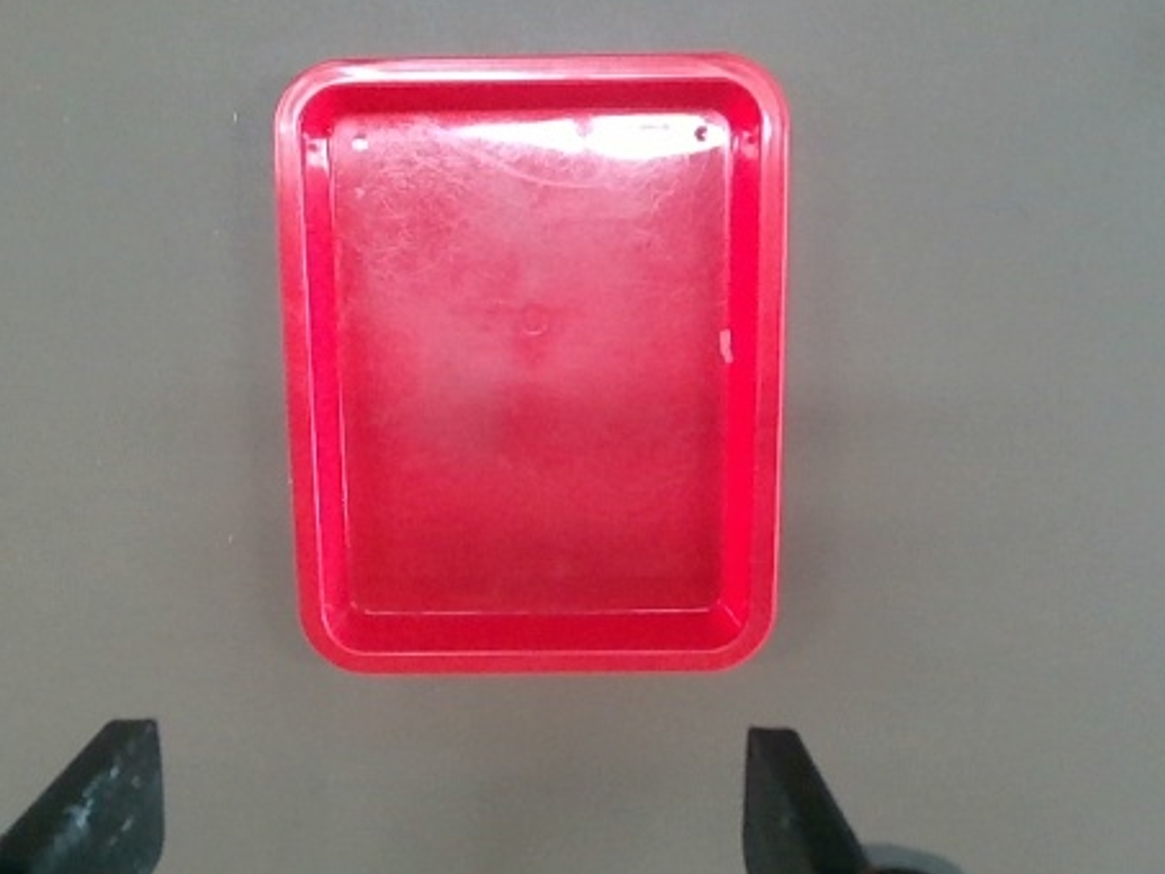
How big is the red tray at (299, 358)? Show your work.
Physical size ≈ 33.2 cm
Edge pixels: (531, 58), (536, 672)
Size in pixels = √((536 - 531)² + (672 - 58)²) = 614 px
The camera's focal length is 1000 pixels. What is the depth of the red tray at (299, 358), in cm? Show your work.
Distance from the camera = focal length · physical size / size in pixels = 1000 · 33.2 / 614 = 54.1 cm
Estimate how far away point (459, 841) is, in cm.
60.8
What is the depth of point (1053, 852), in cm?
60.2
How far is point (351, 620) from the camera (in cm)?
57.2
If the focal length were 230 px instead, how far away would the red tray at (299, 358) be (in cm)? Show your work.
Distance from the camera = focal length · physical size / size in pixels = 230 · 33.2 / 614 = 12.4 cm
